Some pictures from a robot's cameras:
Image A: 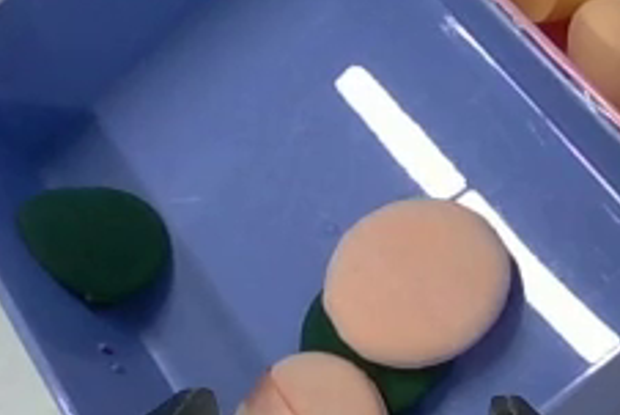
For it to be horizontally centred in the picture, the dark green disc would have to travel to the right.
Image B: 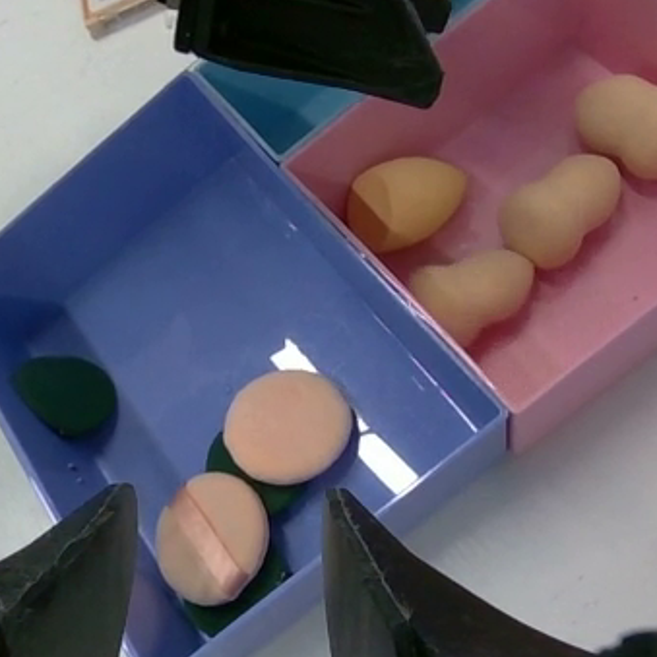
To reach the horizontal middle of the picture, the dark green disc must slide right.
